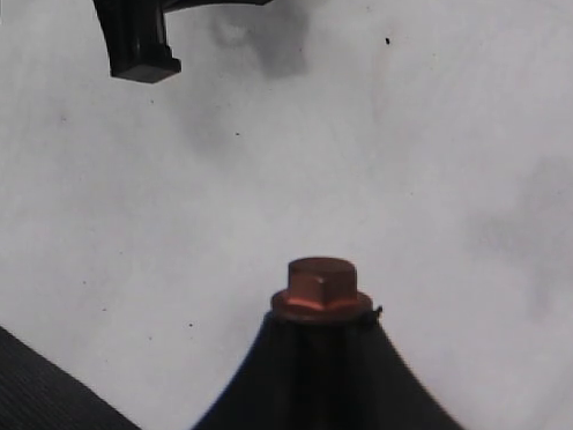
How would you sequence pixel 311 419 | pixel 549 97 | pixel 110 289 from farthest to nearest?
pixel 110 289, pixel 549 97, pixel 311 419

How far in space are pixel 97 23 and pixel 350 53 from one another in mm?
144

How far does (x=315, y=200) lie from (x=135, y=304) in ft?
0.382

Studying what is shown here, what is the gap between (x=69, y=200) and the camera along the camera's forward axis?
32.9 centimetres

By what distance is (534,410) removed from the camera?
0.295 metres

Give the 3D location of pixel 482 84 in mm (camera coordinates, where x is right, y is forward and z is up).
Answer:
(103, 291, 68)

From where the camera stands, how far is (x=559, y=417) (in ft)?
0.963

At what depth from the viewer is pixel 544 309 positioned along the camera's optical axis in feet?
0.957

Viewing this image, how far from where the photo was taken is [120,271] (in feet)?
1.073

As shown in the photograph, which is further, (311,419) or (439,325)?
(439,325)

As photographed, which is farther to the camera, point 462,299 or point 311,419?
point 462,299

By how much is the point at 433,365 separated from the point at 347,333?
0.718ft

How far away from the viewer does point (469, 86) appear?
292mm

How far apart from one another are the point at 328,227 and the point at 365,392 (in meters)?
0.223

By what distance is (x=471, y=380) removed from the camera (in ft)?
0.983

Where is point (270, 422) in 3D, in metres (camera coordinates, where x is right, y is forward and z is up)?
(-0.002, 0.079, -0.028)

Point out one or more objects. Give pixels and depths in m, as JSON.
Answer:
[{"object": "bolt", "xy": [321, 283], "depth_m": 0.101}]

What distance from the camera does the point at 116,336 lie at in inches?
12.96
